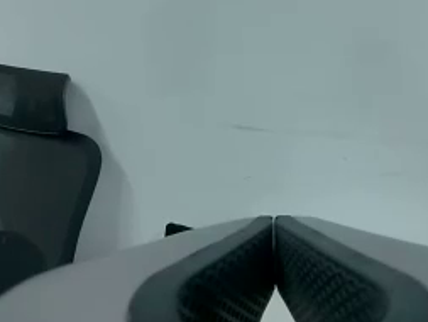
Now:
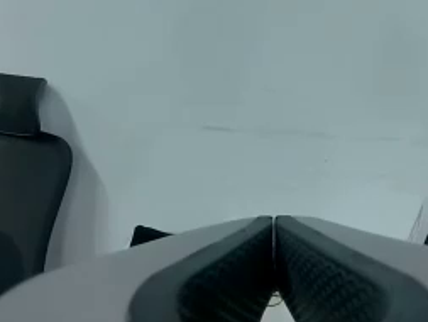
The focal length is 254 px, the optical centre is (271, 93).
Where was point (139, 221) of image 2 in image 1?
[169, 220]
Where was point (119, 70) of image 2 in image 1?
[149, 69]
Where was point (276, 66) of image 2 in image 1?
[304, 73]
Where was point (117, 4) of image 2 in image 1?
[147, 2]
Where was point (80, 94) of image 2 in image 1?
[106, 92]
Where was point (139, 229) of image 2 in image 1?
[170, 227]
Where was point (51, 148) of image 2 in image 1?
[77, 147]
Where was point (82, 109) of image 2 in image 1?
[107, 108]
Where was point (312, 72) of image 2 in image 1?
[336, 78]
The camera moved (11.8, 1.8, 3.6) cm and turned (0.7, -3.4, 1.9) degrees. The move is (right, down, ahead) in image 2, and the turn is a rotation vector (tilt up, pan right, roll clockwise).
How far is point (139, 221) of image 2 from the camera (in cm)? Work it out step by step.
In image 1: (169, 220)
Lens distortion: too large to triangulate
Depth by eye ≈ 59.0 cm
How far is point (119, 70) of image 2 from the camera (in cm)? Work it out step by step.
In image 1: (149, 69)
Lens distortion: too large to triangulate
Depth by eye ≈ 62.1 cm
